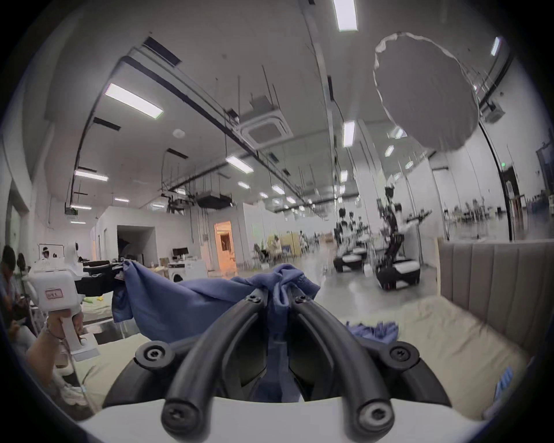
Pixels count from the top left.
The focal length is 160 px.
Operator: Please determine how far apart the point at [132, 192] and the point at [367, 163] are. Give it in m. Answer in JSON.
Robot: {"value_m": 10.69}
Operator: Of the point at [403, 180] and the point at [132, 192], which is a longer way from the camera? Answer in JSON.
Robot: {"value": "point at [132, 192]"}
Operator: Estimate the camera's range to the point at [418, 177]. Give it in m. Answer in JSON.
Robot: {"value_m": 2.10}
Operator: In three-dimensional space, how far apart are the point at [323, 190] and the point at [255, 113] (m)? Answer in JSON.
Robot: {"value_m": 6.71}
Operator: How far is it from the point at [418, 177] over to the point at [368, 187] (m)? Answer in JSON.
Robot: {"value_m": 3.58}
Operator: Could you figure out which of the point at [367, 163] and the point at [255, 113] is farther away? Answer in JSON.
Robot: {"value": "point at [367, 163]"}
